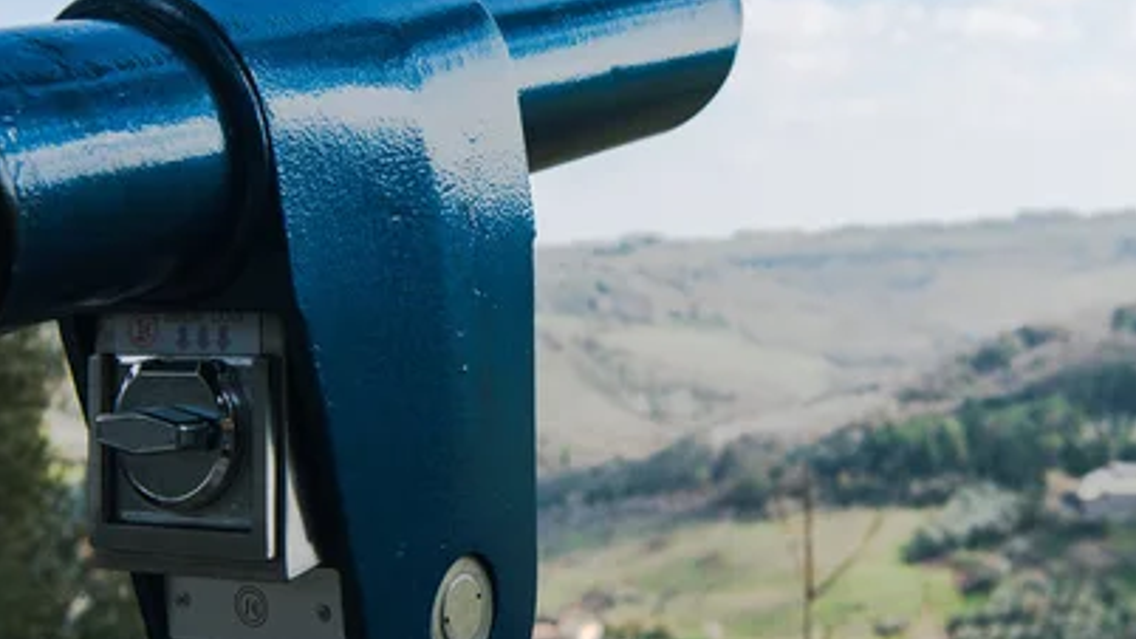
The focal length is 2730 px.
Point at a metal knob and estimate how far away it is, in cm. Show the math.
Position in the image: (173, 431)
Opposite edges: (168, 507), (182, 360)
Size in the image = sqrt((182 - 168)^2 + (507 - 360)^2) = 148 px
Real size: about 7.0 cm
Distance from the camera = focal length * real size / size in the image = 2730 * 7.0 / 148 = 129.1 cm
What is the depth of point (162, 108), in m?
1.269
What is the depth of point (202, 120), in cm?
128.2
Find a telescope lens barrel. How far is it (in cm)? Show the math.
Position in the image: (614, 49)
Opposite edges: (518, 72), (738, 15)
Size in the image = sqrt((738 - 518)^2 + (72 - 15)^2) = 227 px
Real size: about 13.2 cm
Distance from the camera = focal length * real size / size in the image = 2730 * 13.2 / 227 = 158.7 cm
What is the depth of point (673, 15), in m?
1.641
